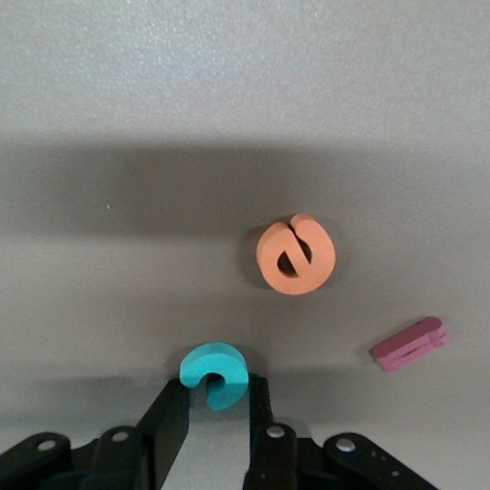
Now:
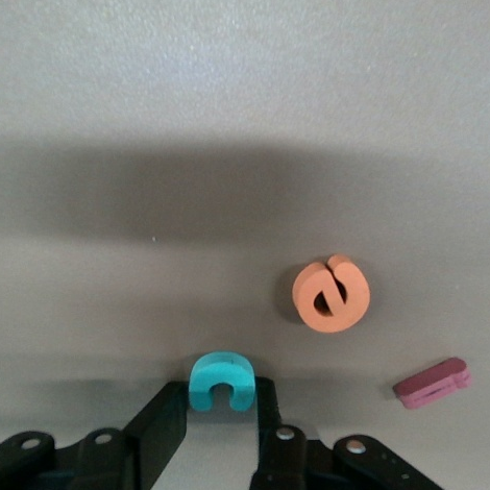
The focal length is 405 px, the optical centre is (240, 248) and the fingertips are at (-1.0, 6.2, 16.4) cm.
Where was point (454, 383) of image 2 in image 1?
[430, 341]
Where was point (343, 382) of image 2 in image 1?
[320, 351]
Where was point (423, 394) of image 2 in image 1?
[400, 355]
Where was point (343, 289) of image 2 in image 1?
[306, 248]
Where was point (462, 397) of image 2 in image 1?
[439, 356]
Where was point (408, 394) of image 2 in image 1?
[384, 356]
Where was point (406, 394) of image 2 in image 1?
[382, 356]
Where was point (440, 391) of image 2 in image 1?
[416, 351]
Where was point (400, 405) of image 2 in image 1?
[377, 368]
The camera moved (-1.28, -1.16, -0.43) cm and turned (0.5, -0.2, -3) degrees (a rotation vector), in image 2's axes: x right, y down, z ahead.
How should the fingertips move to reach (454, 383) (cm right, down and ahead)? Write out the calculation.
In image 1: (430, 341)
Lens distortion: small
Corrected for the turn = (430, 341) rotated by (-0.5, 0.2, 3) degrees = (427, 355)
Shift in y = 355 - 383 = -28 px
Pixels from centre = 355 - 248 = 107 px
Depth = (focal length · move down - pixels from centre · move ahead) / shift = (405 · (-1.16) - 107 · (-0.43)) / (-28) = (-469.8 - (-46.01)) / (-28) = -423.79 / (-28) = 15.1 cm
Right of the camera = (x - centre x) · depth / focal length = (454 - 240) · 15.1 / 405 = 8.0 cm
Down from the camera = (y - centre y) · depth / focal length = (383 - 248) · 15.1 / 405 = 5.0 cm
Offset = (right, down, depth) - fingertips = (8.0, 5.0, 15.1) - (-1.0, 6.2, 16.4) = (9.0, -1.2, -1.3) cm
Is that point where the fingertips would close? no
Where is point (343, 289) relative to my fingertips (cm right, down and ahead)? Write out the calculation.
In image 1: (306, 248)
Lens distortion: small
Corrected for the turn = (306, 248) rotated by (-0.5, 0.2, 3) degrees = (307, 255)
Shift in x = 307 - 343 = -36 px
Pixels from centre = 307 - 240 = 67 px
Depth = (focal length · move right - pixels from centre · move ahead) / shift = (405 · (-1.28) - 67 · (-0.43)) / (-36) = (-518.4 - (-28.81)) / (-36) = -489.59 / (-36) = 13.6 cm
Right of the camera = (x - centre x) · depth / focal length = (343 - 240) · 13.6 / 405 = 3.5 cm
Down from the camera = (y - centre y) · depth / focal length = (289 - 248) · 13.6 / 405 = 1.4 cm
Offset = (right, down, depth) - fingertips = (3.5, 1.4, 13.6) - (-1.0, 6.2, 16.4) = (4.5, -4.8, -2.8) cm
Is that point where the fingertips would close? no
